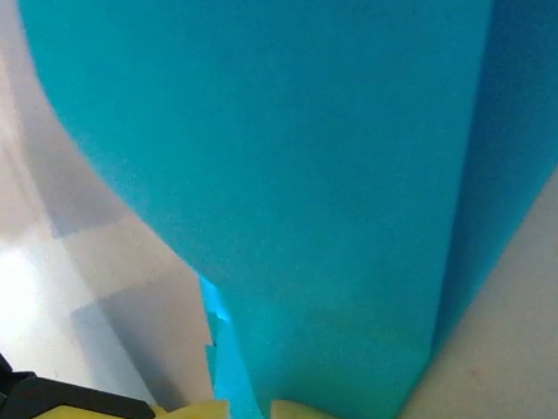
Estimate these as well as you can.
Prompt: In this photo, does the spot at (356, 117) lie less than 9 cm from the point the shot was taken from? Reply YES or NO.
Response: YES

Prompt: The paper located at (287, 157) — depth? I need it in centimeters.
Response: approx. 6.9 cm

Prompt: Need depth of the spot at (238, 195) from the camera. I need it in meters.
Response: approx. 0.078 m

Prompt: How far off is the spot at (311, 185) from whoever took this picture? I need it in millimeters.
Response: approx. 68 mm

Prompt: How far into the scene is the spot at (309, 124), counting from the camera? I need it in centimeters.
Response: approx. 6.5 cm

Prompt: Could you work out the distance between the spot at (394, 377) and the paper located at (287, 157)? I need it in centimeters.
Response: approx. 3.5 cm

